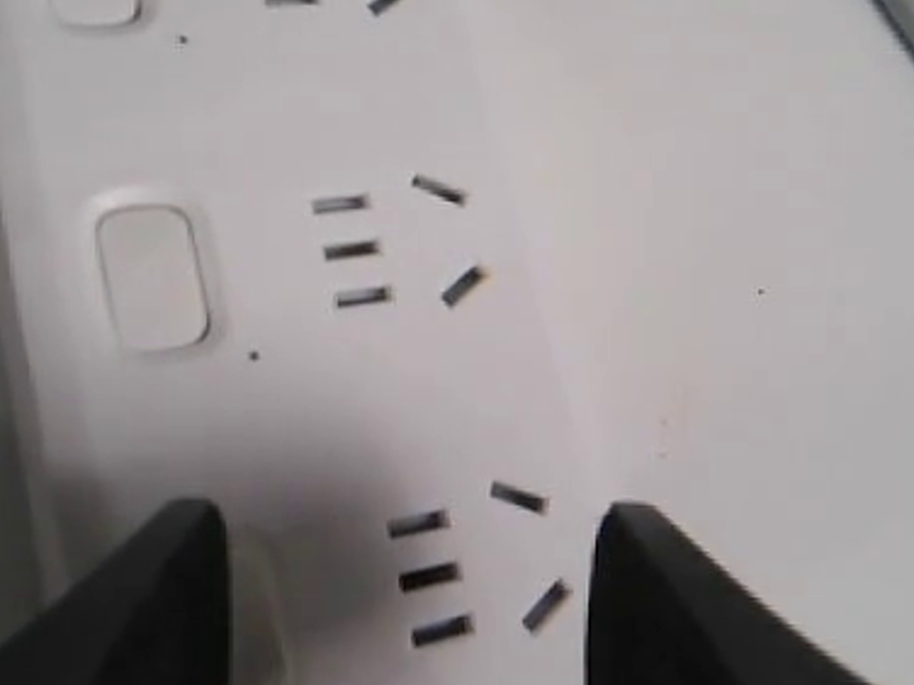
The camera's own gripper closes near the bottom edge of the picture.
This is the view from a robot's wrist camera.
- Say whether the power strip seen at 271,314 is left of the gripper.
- Yes
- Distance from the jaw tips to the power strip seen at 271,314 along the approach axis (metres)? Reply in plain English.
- Only counting the approach direction, the power strip seen at 271,314 is forward of the fingertip plane by 0.041 metres.
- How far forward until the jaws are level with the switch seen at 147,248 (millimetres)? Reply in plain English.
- The forward offset of the switch seen at 147,248 from the gripper's fingertips along the gripper's pointing direction is 41 millimetres.
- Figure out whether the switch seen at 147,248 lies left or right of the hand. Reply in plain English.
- From the hand's current position, the switch seen at 147,248 is to the left.
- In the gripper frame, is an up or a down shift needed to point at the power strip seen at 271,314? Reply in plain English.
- To aim directly at the power strip seen at 271,314, the end effector must shift, in its own frame, up.
